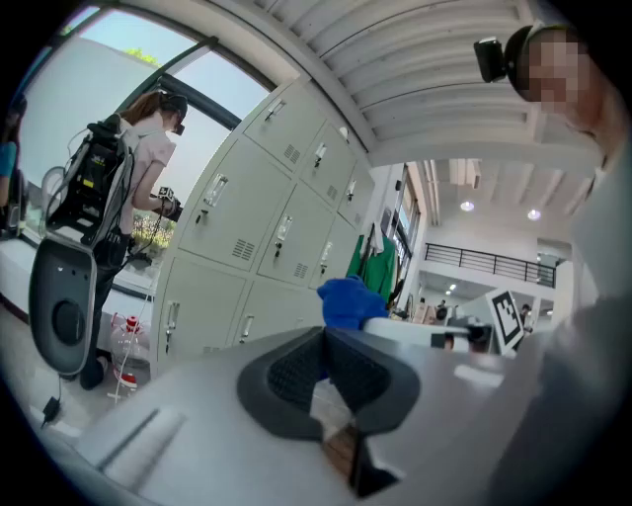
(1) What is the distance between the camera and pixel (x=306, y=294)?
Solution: It's roughly 77.4 cm from the lens.
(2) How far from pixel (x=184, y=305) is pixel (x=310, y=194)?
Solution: They're about 68.9 cm apart.
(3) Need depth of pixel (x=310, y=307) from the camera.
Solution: Depth: 81.3 cm.
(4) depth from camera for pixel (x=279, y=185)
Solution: Close to 57.0 cm.
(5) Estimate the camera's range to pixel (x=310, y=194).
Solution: About 68.1 cm from the camera.
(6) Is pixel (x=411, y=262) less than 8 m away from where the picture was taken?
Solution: Yes.
